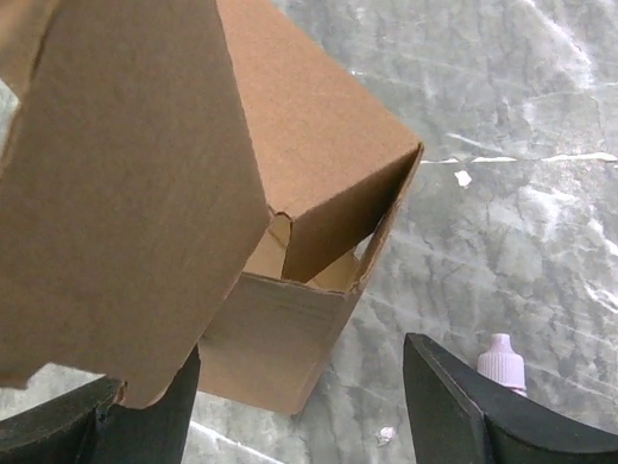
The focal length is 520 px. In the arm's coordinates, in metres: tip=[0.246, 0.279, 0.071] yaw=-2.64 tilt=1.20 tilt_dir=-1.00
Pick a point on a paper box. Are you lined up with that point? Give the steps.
Paper box: pixel (208, 161)
Spot straight below the gripper: (300, 347)
Gap right in the image ~ 0.002 m
Gap up in the image ~ 0.012 m
Image right, in the arm's axes = (cos(yaw), sin(yaw)) = (cos(-2.64), sin(-2.64)) = (-0.877, -0.481)
Image up, in the arm's axes = (-sin(yaw), cos(yaw)) = (0.481, -0.877)
Move = gap right * image right + gap up * image up = 0.002 * (-0.877, -0.481) + 0.012 * (0.481, -0.877) = (0.004, -0.011) m
New position = tip + move = (0.246, 0.279) + (0.004, -0.011) = (0.250, 0.268) m
Length of the move = sqrt(0.004**2 + (-0.011)**2) = 0.012 m
Lined up (within 0.02 m)? 0.012 < 0.02, so yes
